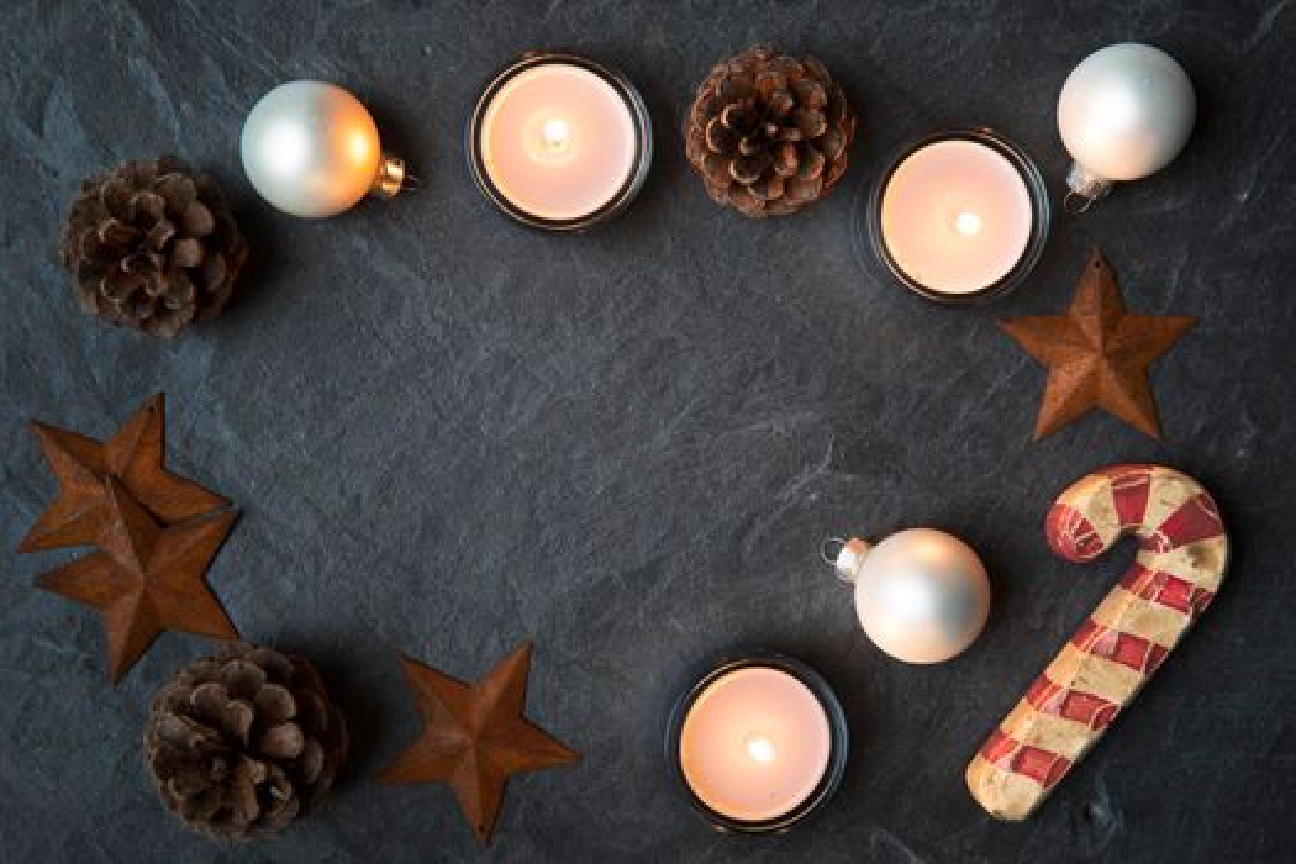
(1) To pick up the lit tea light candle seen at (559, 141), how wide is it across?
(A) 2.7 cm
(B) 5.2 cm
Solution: (B) 5.2 cm
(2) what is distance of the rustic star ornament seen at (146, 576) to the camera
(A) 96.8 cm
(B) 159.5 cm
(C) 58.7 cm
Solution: (C) 58.7 cm
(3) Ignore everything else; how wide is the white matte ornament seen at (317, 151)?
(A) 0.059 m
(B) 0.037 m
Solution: (B) 0.037 m
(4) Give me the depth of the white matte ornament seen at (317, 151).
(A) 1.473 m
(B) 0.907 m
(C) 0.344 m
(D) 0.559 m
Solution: (D) 0.559 m
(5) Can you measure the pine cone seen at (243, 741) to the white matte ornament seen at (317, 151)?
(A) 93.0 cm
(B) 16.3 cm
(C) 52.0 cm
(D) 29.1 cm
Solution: (B) 16.3 cm
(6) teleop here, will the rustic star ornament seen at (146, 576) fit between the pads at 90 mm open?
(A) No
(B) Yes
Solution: (B) Yes
